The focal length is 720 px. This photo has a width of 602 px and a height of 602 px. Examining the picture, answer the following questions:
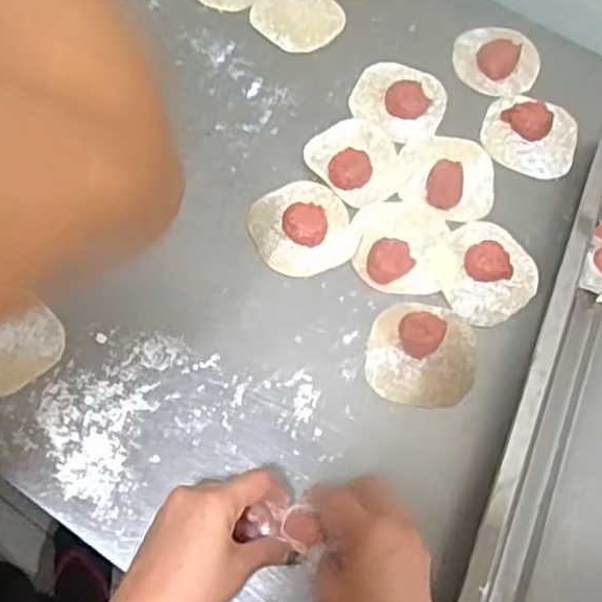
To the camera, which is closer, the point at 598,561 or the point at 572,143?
the point at 598,561

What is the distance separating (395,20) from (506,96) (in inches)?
5.05

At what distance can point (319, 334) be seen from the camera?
0.548m

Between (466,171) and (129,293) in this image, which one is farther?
(466,171)

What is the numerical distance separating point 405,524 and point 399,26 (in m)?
0.465

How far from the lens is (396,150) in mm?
617

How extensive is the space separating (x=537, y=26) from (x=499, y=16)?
3.8 cm

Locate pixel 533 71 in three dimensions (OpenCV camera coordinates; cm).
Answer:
(21.4, -21.1, 66.5)

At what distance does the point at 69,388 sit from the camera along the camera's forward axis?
519 mm

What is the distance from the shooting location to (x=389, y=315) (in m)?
0.558

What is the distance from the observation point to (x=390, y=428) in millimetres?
523

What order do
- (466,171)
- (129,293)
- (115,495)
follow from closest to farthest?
(115,495) < (129,293) < (466,171)

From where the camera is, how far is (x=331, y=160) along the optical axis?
1.995ft

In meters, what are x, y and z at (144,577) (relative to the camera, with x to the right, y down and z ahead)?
(-0.088, 0.155, 0.405)

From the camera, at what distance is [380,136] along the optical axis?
62.2cm

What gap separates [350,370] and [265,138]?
0.715 feet

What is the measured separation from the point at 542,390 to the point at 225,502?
224mm

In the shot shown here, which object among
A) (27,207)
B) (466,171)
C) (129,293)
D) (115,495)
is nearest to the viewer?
(27,207)

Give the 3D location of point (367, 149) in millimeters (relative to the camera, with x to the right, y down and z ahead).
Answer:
(57, -129, 612)

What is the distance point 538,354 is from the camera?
1.652 ft

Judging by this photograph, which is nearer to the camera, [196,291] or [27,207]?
[27,207]

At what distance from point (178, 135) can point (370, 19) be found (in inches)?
8.70

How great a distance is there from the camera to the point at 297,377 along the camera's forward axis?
1.749ft
